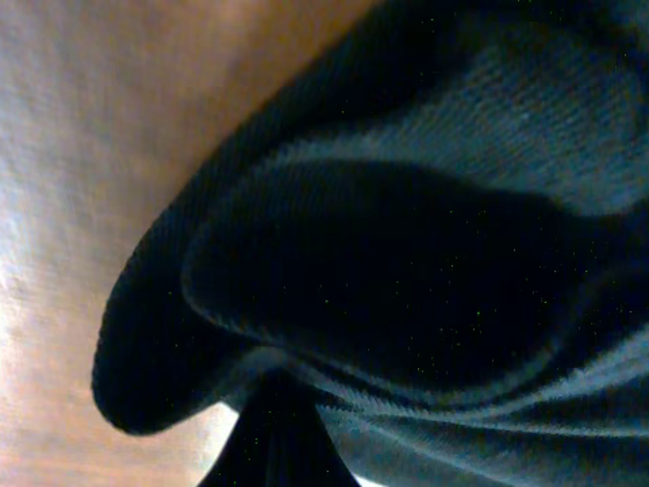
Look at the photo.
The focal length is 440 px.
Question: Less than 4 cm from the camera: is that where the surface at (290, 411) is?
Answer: no

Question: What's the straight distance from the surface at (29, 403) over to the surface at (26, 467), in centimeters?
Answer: around 3.4 cm

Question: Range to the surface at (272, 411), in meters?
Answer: around 0.075 m

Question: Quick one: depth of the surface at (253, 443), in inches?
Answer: around 2.5 in

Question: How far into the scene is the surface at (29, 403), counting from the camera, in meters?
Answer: around 0.094 m

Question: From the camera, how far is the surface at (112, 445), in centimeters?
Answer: around 11.1 cm

